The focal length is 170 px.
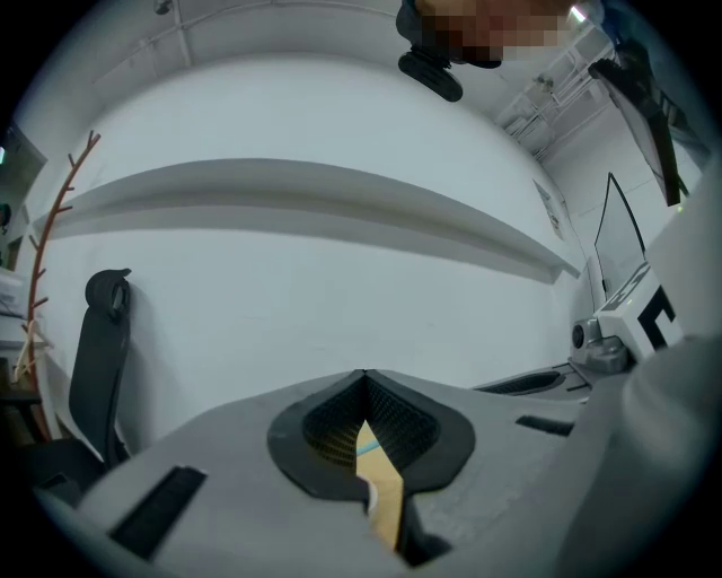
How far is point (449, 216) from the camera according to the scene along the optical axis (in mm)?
635

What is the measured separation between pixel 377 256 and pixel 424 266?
19.8cm

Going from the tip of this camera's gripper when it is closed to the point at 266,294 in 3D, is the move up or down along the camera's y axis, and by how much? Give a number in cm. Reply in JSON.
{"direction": "up", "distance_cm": 3.1}

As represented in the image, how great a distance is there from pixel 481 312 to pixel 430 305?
0.974ft

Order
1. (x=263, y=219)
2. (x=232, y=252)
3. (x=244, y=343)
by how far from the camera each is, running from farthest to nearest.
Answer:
(x=263, y=219), (x=232, y=252), (x=244, y=343)

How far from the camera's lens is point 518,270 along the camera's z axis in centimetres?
83.9

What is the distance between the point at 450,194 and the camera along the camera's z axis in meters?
0.537

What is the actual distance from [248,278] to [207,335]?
0.226 meters

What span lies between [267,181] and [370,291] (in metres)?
0.516

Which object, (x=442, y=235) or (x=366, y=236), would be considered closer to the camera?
(x=366, y=236)

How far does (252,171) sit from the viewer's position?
1.385 feet

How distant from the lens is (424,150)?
566 millimetres

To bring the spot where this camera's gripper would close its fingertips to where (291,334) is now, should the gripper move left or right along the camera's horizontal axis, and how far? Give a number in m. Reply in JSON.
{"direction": "left", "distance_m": 0.217}

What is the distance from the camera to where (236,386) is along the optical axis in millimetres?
400

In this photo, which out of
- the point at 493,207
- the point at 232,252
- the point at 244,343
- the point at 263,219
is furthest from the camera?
the point at 493,207

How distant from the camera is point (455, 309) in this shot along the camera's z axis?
0.641 meters

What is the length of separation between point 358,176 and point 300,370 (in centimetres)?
61.8

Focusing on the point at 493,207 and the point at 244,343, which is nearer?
the point at 244,343

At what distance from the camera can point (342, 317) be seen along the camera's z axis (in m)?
0.523

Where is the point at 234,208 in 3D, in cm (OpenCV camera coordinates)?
(-45.9, -28.3, 49.6)

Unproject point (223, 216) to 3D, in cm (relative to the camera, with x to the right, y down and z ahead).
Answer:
(-48.9, -25.1, 48.1)

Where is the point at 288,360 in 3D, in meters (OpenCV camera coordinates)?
(-0.218, 0.219, 0.458)

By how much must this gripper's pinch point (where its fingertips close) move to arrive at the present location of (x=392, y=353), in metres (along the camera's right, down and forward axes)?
(0.092, 0.170, 0.430)

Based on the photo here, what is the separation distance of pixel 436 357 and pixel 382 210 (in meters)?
0.601

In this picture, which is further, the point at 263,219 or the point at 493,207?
the point at 493,207

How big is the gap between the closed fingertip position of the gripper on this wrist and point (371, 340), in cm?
43.9

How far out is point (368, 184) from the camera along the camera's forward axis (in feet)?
1.667
